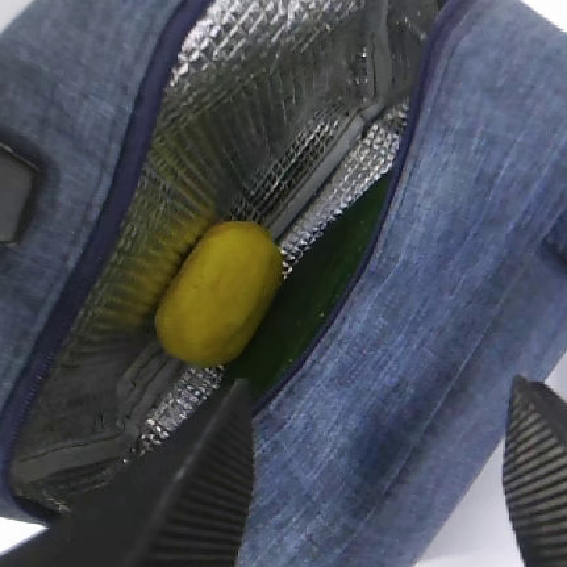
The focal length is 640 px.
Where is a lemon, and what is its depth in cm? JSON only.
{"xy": [217, 299], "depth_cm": 26.0}
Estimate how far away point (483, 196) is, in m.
0.142
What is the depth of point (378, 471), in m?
0.157
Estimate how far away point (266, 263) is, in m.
0.271
